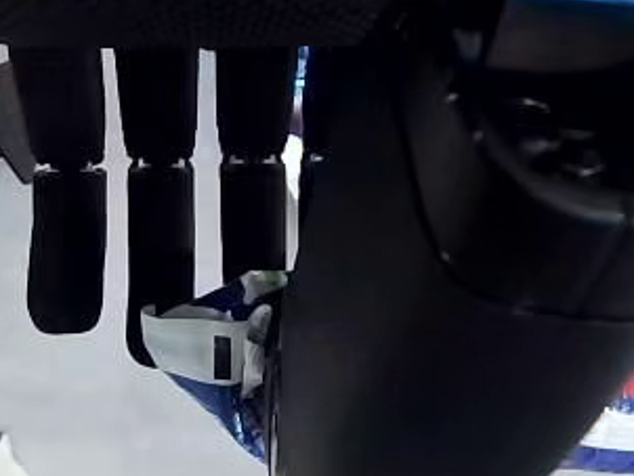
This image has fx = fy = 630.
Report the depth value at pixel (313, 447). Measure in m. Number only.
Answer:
0.086
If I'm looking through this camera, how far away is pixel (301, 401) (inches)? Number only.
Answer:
3.4
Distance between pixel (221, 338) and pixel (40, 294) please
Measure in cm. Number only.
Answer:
4.8
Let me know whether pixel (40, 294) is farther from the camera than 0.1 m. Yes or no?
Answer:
Yes
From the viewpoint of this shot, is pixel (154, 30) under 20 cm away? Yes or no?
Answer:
Yes
